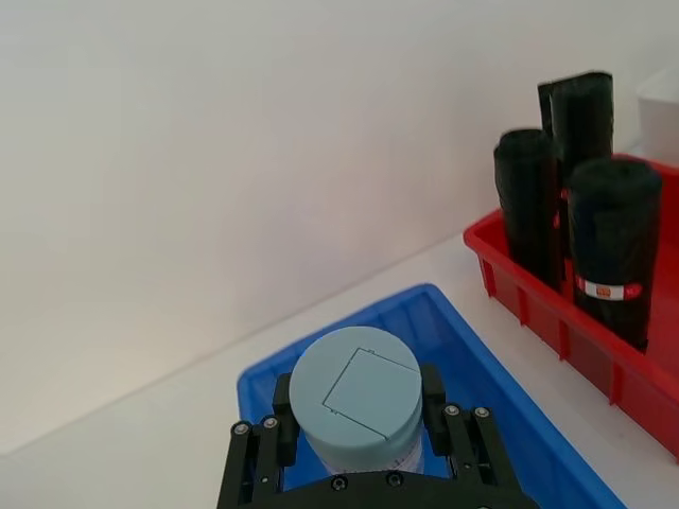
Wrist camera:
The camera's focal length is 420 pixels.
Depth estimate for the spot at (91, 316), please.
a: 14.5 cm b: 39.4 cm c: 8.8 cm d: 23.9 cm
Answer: b
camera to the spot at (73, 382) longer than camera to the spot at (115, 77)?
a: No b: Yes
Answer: b
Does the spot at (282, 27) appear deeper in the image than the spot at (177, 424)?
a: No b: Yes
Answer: a
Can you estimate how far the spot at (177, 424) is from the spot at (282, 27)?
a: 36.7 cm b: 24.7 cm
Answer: a
